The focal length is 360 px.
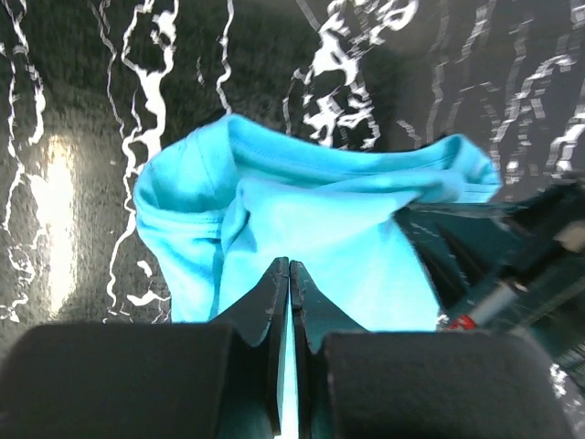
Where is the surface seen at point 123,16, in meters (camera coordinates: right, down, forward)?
(-0.081, -0.099, 0.169)

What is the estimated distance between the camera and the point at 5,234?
0.182 metres

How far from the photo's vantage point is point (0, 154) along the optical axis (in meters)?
0.170

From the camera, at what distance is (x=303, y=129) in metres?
0.214

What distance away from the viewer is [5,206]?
17.8 cm

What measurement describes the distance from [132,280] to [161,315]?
1.20 inches

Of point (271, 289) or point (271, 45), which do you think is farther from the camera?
point (271, 45)

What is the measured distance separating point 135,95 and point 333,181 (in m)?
0.120

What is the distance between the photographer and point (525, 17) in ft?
0.784

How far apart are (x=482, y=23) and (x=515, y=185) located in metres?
0.126

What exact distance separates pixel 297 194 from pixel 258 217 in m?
0.024

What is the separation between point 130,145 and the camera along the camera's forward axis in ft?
0.614

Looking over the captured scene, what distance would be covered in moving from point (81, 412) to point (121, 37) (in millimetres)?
189

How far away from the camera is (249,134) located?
0.661 ft

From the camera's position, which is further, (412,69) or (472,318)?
(412,69)

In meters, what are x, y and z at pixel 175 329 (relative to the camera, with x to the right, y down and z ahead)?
(-0.011, 0.010, 0.033)

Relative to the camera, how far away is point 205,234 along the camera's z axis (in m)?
0.190

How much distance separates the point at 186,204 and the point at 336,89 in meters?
0.111

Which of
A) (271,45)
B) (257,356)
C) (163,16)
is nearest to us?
(257,356)

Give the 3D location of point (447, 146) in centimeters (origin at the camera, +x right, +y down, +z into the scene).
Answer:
(10.6, -5.3, 24.5)

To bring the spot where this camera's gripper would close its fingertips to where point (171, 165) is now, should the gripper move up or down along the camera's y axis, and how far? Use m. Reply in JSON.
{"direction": "up", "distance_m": 0.050}

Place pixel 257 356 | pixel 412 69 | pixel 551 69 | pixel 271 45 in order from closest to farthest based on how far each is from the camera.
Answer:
pixel 257 356 < pixel 271 45 < pixel 412 69 < pixel 551 69

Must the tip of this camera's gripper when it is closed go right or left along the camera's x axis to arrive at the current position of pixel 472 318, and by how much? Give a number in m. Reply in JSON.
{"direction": "right", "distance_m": 0.091}

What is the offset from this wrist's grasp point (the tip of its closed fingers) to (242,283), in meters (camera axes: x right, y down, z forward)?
(-0.024, 0.012, 0.034)

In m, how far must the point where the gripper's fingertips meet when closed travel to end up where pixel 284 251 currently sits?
0.037

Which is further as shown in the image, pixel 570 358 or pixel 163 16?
pixel 163 16

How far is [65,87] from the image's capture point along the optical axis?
0.170 metres
